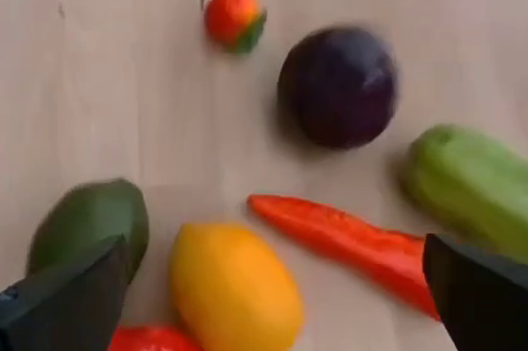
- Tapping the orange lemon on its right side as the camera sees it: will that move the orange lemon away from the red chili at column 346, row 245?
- yes
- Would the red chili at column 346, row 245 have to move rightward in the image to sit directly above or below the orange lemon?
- no
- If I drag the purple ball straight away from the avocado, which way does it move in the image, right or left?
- right
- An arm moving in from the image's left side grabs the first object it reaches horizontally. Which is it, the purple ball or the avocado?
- the avocado
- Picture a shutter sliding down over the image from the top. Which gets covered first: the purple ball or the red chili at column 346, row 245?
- the purple ball
